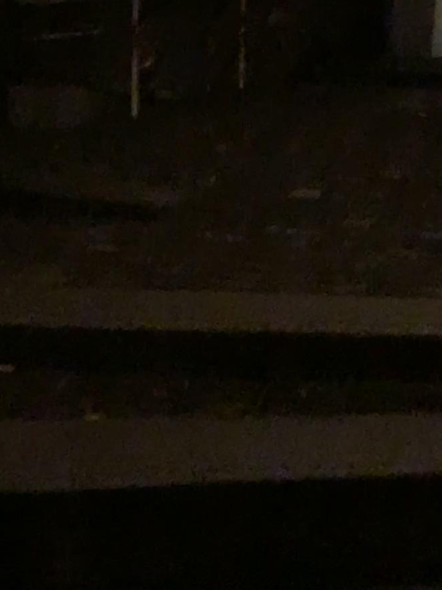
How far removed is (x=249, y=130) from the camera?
445 cm

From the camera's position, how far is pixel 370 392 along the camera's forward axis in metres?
1.84

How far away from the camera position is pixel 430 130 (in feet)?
14.7

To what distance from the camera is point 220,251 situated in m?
2.68

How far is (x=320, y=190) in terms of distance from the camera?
11.1 ft

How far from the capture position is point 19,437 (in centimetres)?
159

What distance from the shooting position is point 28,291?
90.0 inches

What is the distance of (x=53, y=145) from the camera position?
4.15 meters

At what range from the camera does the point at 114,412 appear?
1705 millimetres
